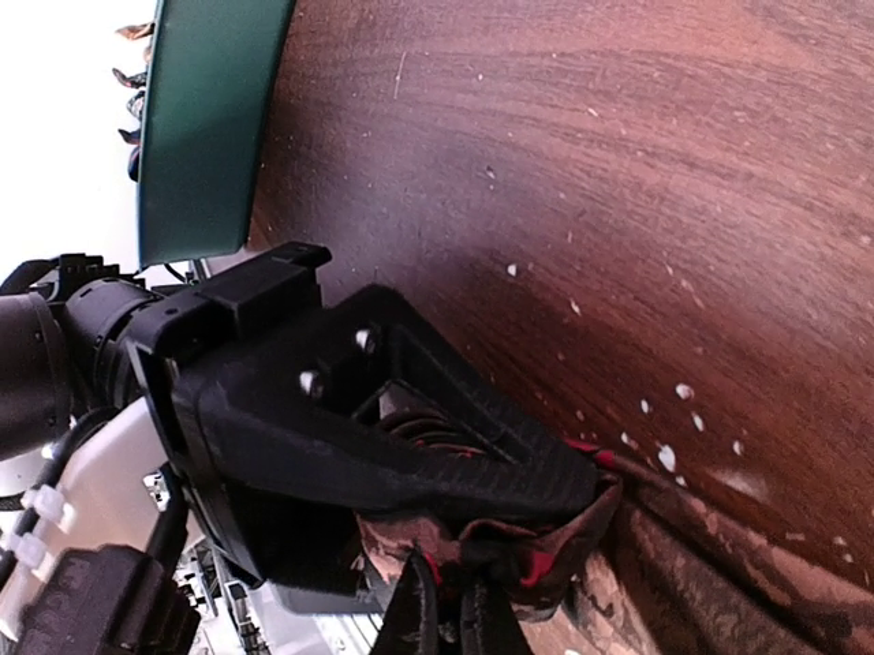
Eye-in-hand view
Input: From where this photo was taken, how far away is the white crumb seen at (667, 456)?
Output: 0.089 m.
